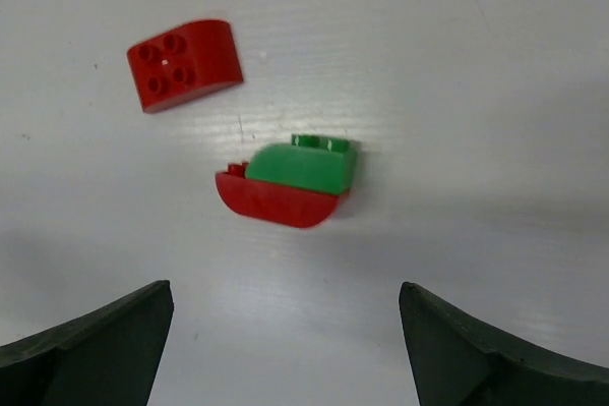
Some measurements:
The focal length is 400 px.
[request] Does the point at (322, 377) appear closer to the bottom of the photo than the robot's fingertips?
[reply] yes
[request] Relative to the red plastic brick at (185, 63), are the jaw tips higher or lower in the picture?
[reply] lower
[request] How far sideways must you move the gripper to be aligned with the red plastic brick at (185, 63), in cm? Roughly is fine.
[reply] left by 5 centimeters
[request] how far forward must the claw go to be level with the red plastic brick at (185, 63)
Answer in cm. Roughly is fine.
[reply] 12 centimeters
